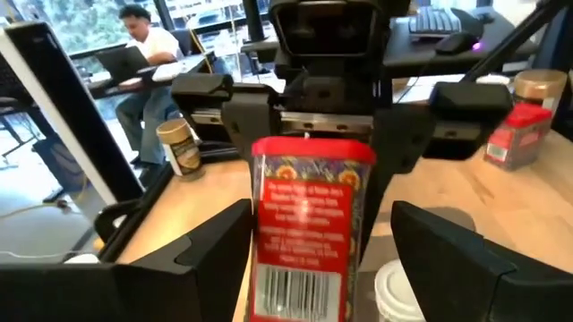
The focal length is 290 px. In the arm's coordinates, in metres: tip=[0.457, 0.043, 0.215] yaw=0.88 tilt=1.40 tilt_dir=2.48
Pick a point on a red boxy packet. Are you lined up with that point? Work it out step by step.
Red boxy packet: pixel (311, 171)
Spot straight below the gripper: (315, 214)
Gap right in the picture: about 0.001 m
Gap up in the picture: about 0.002 m
Picture right, in the arm's axes = (cos(yaw), sin(yaw)) = (cos(0.88), sin(0.88)) = (0.637, 0.771)
Picture up, in the arm's axes = (-sin(yaw), cos(yaw)) = (-0.771, 0.637)
Move = gap right * picture right + gap up * picture up = 0.001 * (0.637, 0.771) + 0.002 * (-0.771, 0.637) = (-0.001, 0.002) m
Target = tip + move = (0.457, 0.043) + (-0.001, 0.002) = (0.456, 0.045) m
Distance to move = sqrt((-0.001)^2 + 0.002^2) = 0.002 m
Lined up (within 0.02 m)? 0.002 < 0.02, so yes
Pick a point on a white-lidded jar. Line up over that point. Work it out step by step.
White-lidded jar: pixel (397, 303)
Spot straight below the gripper: (315, 214)
Gap right in the picture: about 0.040 m
Gap up in the picture: about 0.032 m, ignoring height (the point only appears below the landing spot because of the viewpoint)
Picture right, in the arm's axes = (cos(yaw), sin(yaw)) = (cos(0.88), sin(0.88)) = (0.637, 0.771)
Picture up, in the arm's axes = (-sin(yaw), cos(yaw)) = (-0.771, 0.637)
Move = gap right * picture right + gap up * picture up = 0.040 * (0.637, 0.771) + 0.032 * (-0.771, 0.637) = (0.001, 0.051) m
Target = tip + move = (0.457, 0.043) + (0.001, 0.051) = (0.458, 0.094) m
Distance to move = sqrt(0.001^2 + 0.051^2) = 0.051 m
Lined up before the move (within 0.02 m)? 0.051 >= 0.02, so no
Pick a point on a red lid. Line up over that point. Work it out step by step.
Red lid: pixel (273, 146)
Spot straight below the gripper: (315, 214)
Gap right in the picture: about -0.011 m
Gap up in the picture: about 0.010 m
Picture right, in the arm's axes = (cos(yaw), sin(yaw)) = (cos(0.88), sin(0.88)) = (0.637, 0.771)
Picture up, in the arm's axes = (-sin(yaw), cos(yaw)) = (-0.771, 0.637)
Move = gap right * picture right + gap up * picture up = -0.011 * (0.637, 0.771) + 0.010 * (-0.771, 0.637) = (-0.015, -0.002) m
Target = tip + move = (0.457, 0.043) + (-0.015, -0.002) = (0.442, 0.041) m
Distance to move = sqrt((-0.015)^2 + (-0.002)^2) = 0.015 m
Lined up before the move (within 0.02 m)? 0.015 < 0.02, so yes
